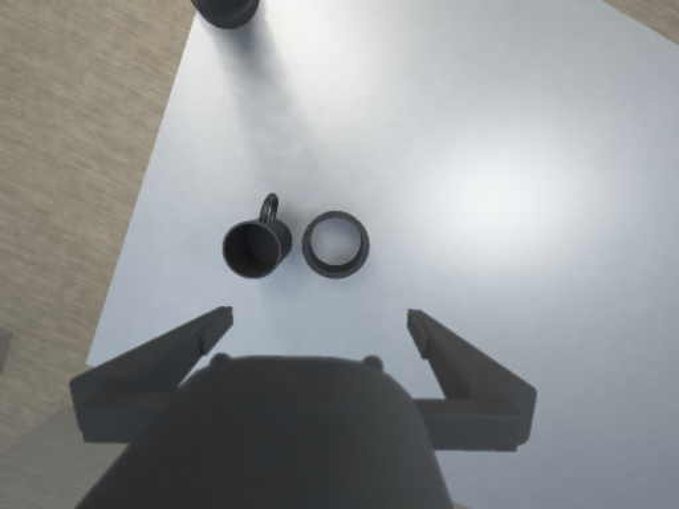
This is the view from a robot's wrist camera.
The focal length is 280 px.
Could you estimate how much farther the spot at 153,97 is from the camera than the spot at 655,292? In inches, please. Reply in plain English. The difference in camera distance, the spot at 153,97 minus the spot at 655,292, is 31.6 inches.
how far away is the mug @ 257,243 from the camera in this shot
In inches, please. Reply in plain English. The distance between the camera and the mug @ 257,243 comes out to 16.5 inches.
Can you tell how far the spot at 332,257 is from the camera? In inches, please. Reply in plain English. The depth of the spot at 332,257 is 16.9 inches.
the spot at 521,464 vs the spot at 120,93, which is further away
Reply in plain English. Ranking the spot at 521,464 and the spot at 120,93 by depth, the farther comes out as the spot at 120,93.
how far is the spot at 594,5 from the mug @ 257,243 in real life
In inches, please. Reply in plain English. Going straight from the mug @ 257,243 to the spot at 594,5 covers 22.0 inches.
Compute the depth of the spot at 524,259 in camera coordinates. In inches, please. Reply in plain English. Seen from the camera, the spot at 524,259 lies at a depth of 17.0 inches.
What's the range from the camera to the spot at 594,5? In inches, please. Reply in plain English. As far as I can tell, the spot at 594,5 is 14.4 inches from the camera.
